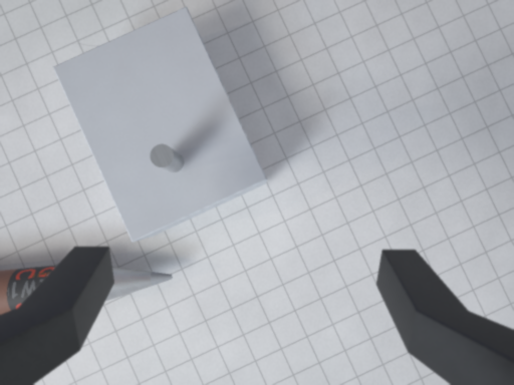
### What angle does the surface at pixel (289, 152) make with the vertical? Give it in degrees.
90°

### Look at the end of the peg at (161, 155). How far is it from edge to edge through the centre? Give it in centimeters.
0.7 centimetres

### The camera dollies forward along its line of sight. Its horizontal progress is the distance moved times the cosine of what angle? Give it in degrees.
88°

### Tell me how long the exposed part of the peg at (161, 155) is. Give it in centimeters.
1.8 centimetres

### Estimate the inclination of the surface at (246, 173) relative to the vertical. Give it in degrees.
90°

